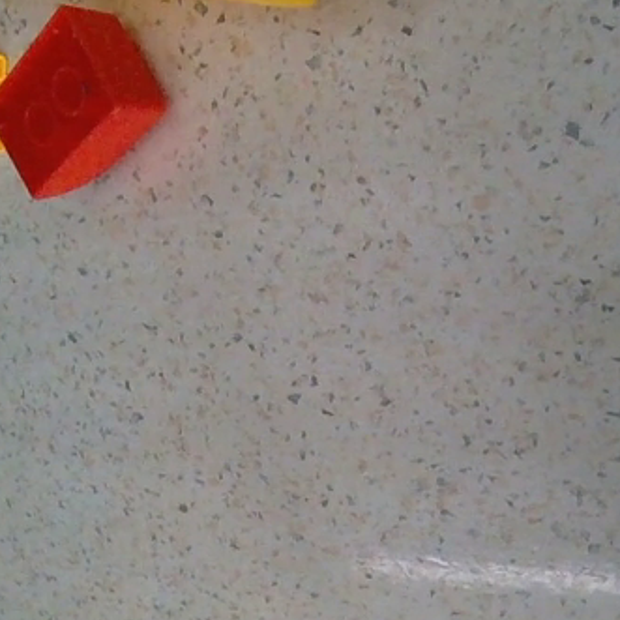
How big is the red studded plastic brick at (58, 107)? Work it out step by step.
Real size ≈ 5.1 cm
Endpoints: (5, 147), (137, 48)
Apparent size = √((137 − 5)² + (147 − 48)²) = 165 px
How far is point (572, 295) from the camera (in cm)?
17.9
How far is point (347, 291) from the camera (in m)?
0.208
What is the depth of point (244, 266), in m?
0.222
